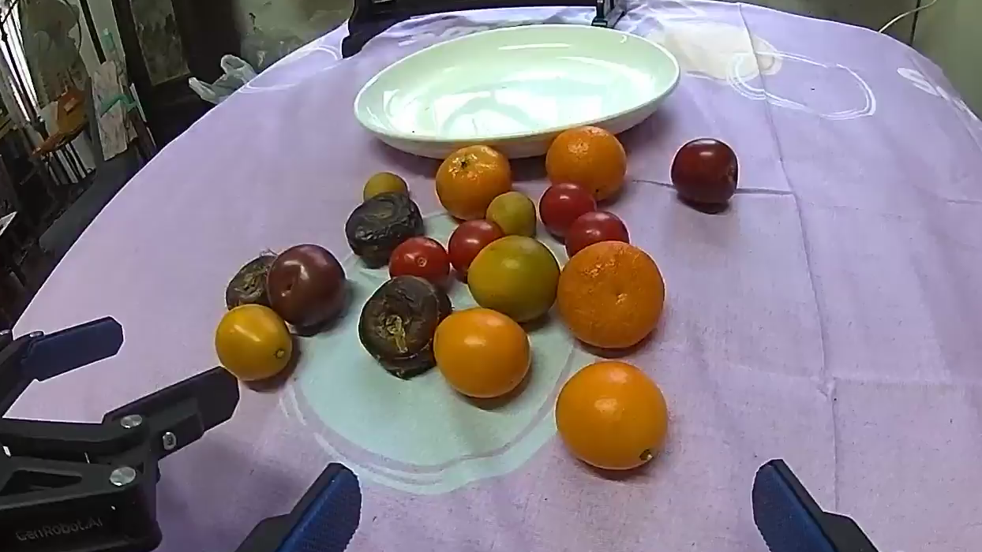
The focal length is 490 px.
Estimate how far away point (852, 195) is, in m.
0.268
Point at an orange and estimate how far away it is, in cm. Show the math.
Location: (611, 414)
Edges: (561, 390), (663, 441)
Apparent size = sqrt((663 - 561)^2 + (441 - 390)^2) = 114 px
True size ≈ 3.9 cm
Depth = focal length * true size / apparent size = 490 * 3.9 / 114 = 16.8 cm
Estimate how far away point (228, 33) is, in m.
1.143
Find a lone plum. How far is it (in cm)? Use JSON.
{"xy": [705, 173], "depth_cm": 25.0}
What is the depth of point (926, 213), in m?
0.252
